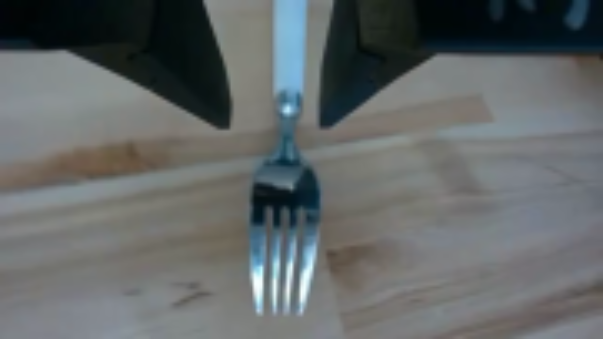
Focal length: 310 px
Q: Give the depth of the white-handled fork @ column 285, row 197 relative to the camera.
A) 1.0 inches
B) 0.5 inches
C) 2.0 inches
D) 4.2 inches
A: D)
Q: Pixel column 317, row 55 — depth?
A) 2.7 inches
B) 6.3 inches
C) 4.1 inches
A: B)
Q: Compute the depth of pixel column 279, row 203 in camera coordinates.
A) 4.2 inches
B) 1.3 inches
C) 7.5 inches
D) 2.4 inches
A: A)
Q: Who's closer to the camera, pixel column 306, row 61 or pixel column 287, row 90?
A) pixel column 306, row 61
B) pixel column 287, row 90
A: B)
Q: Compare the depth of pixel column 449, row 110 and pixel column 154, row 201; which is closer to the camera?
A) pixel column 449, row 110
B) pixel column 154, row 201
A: B)
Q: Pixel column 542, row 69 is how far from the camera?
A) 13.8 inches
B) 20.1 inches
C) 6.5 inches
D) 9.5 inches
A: C)
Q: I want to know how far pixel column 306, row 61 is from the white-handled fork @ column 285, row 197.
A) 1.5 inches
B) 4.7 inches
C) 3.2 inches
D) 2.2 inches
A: C)
